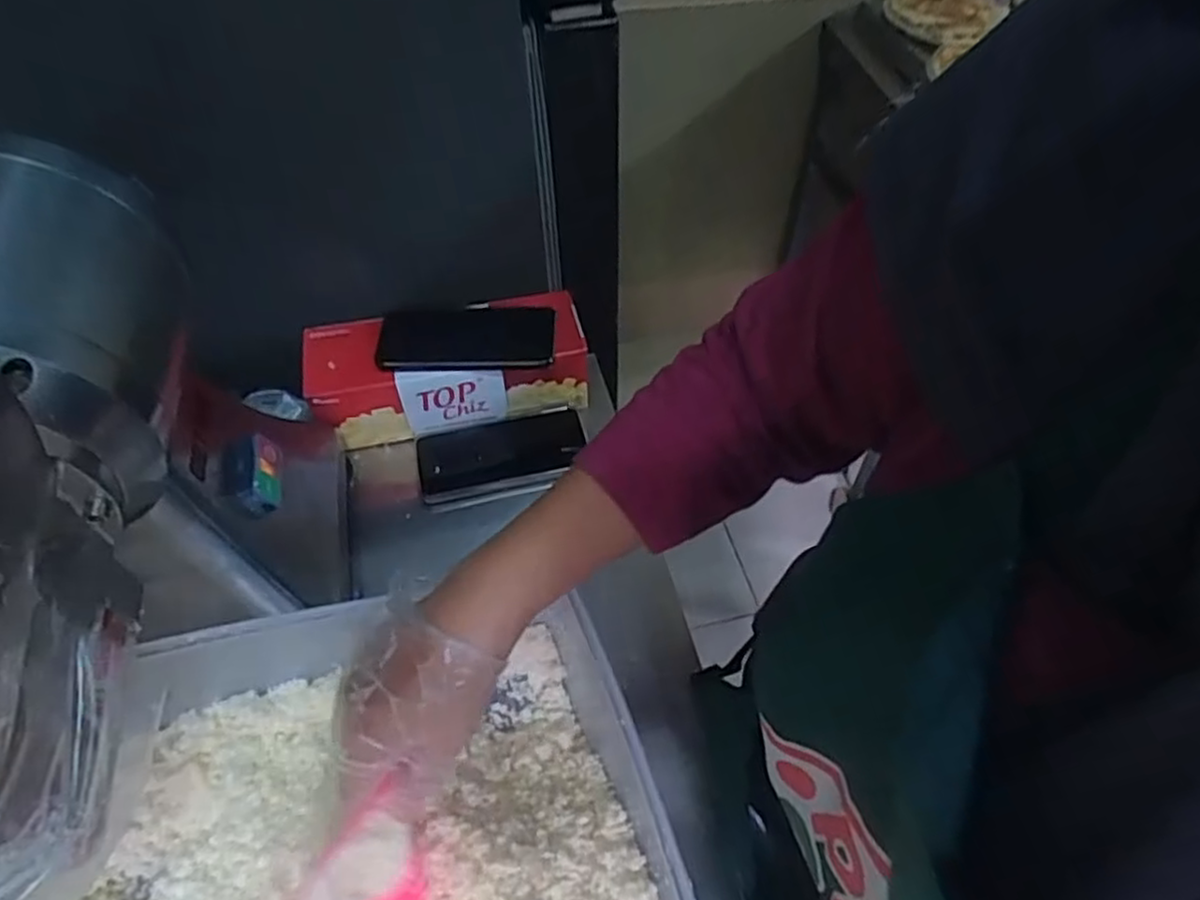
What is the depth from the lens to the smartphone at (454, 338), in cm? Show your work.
Opposite edges: (378, 339), (554, 337)
Physical span across the line of sight ≈ 16.6 cm
Span in pixels = √((554 − 378)² + (339 − 337)²) = 176 px
Focal length ≈ 730 px
Depth = focal length × physical span / span in pixels = 730 × 16.6 / 176 = 68.9 cm
